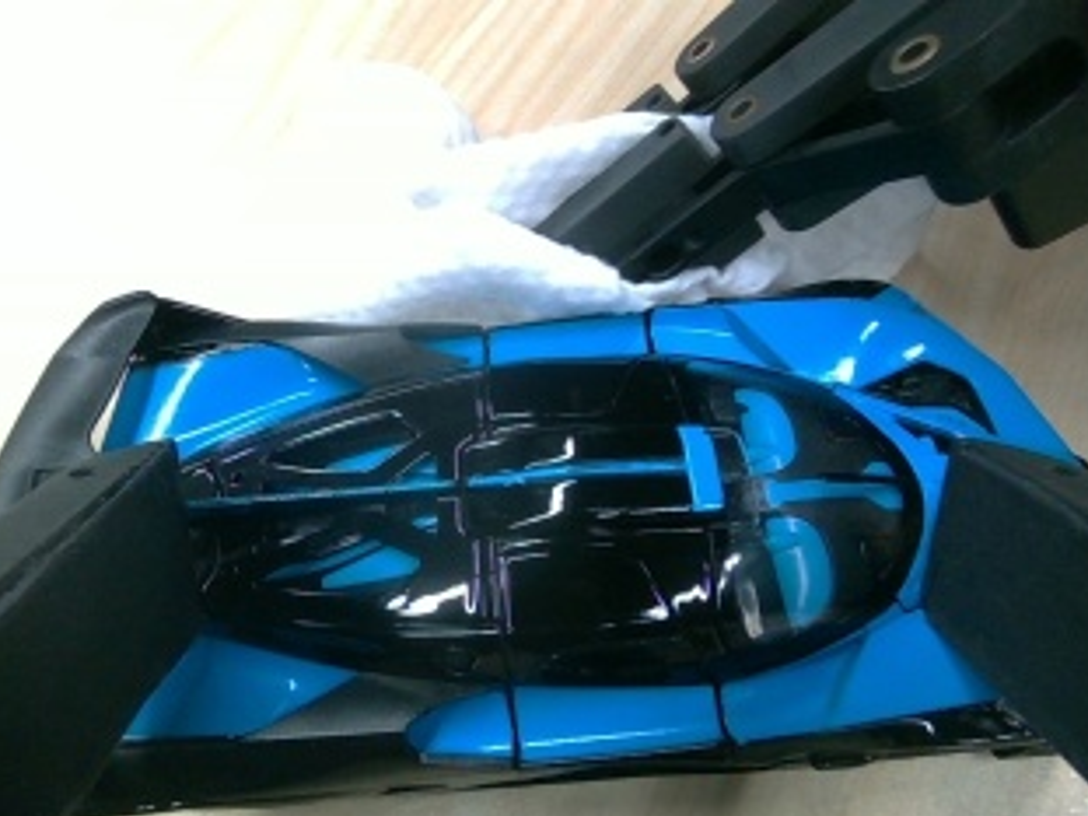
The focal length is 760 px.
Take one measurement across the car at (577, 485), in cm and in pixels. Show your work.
Physical span ≈ 5.7 cm
Edge pixels: (572, 321), (586, 776)
Span in the image = √((586 - 572)² + (776 - 321)²) = 455 px
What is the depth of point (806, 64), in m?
0.096
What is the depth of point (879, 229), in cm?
12.9
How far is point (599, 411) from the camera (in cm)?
9.2
